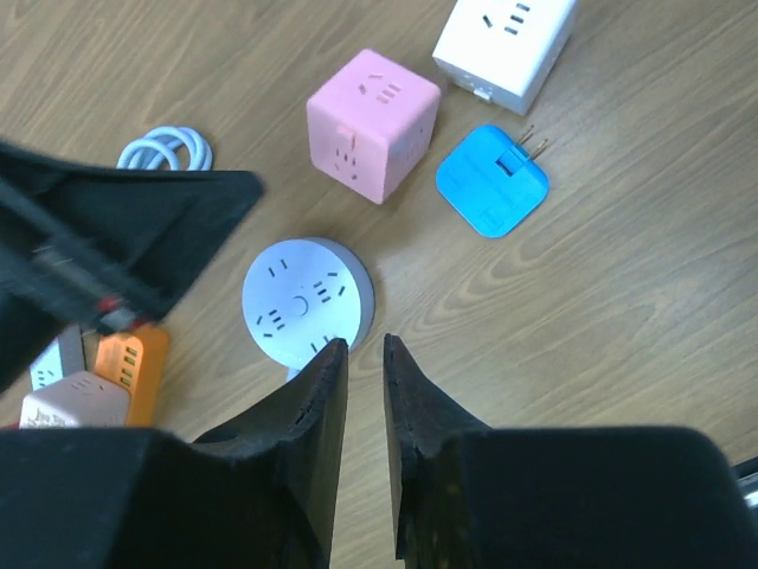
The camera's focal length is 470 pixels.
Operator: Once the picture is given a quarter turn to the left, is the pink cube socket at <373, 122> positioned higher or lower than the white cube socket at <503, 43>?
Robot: Lower
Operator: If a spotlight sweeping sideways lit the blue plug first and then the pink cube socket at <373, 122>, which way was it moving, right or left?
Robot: Left
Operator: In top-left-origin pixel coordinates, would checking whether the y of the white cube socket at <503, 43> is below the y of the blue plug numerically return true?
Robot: Yes
